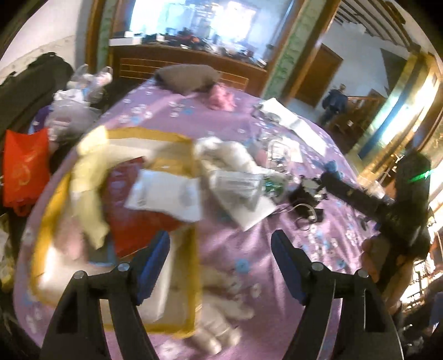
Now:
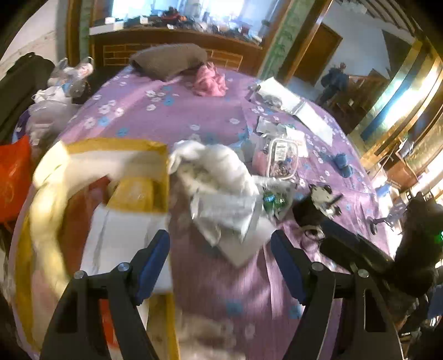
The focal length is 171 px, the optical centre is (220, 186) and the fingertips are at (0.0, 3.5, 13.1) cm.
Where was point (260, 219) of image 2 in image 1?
[261, 197]
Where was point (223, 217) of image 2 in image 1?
[235, 189]
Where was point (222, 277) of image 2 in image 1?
[232, 238]
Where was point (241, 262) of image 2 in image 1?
[248, 227]
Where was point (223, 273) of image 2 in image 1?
[232, 236]
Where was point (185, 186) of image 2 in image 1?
[206, 168]
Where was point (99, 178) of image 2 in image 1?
[134, 158]
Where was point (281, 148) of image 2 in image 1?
[278, 148]
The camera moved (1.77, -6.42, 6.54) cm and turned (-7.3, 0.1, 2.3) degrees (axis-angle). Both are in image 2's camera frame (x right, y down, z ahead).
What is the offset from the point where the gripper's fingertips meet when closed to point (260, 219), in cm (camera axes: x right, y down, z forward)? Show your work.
In image 1: (261, 197)
Lens distortion: small
Corrected for the turn = (261, 197) rotated by (7.3, -0.1, -2.3) degrees = (261, 174)
Disparity in y = 174 - 219 = -45 px
Pixels from centre = 174 - 186 = -12 px
Depth = (focal length * move down - pixels from centre * move ahead) / disparity = (171 * (-6.42) - (-12) * 6.54) / (-45) = (-1097.82 - (-78.48)) / (-45) = -1019.34 / (-45) = 22.7 cm
Right of the camera = (x - centre x) * depth / focal length = (260 - 220) * 22.7 / 171 = 5.3 cm
Down from the camera = (y - centre y) * depth / focal length = (219 - 186) * 22.7 / 171 = 4.4 cm
From the fingertips = (right, down, depth) - fingertips = (5.3, 4.4, 22.7) - (0.0, 3.5, 13.1) = (5.3, 0.9, 9.6) cm
Would the fingertips close on that exact spot? no
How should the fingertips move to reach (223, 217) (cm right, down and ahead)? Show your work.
In image 1: (235, 189)
Lens distortion: small
Corrected for the turn = (235, 189) rotated by (7.3, -0.1, -2.3) degrees = (234, 167)
Disparity in y = 167 - 217 = -50 px
Pixels from centre = 167 - 186 = -19 px
Depth = (focal length * move down - pixels from centre * move ahead) / disparity = (171 * (-6.42) - (-19) * 6.54) / (-50) = (-1097.82 - (-124.26)) / (-50) = -973.56 / (-50) = 19.5 cm
Right of the camera = (x - centre x) * depth / focal length = (223 - 220) * 19.5 / 171 = 0.3 cm
Down from the camera = (y - centre y) * depth / focal length = (217 - 186) * 19.5 / 171 = 3.5 cm
From the fingertips = (right, down, depth) - fingertips = (0.3, 3.5, 19.5) - (0.0, 3.5, 13.1) = (0.3, 0.0, 6.4) cm
Would the fingertips close on that exact spot? no
